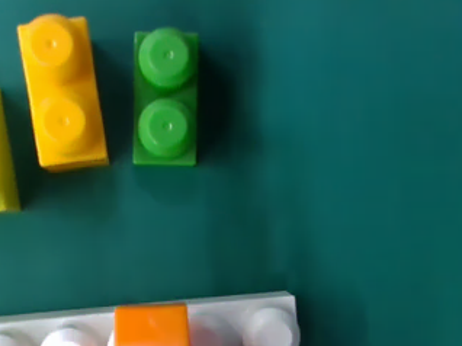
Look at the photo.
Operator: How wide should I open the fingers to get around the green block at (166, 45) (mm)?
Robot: 30 mm.
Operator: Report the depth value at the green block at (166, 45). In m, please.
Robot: 0.298 m.
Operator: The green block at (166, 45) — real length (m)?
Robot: 0.062 m.
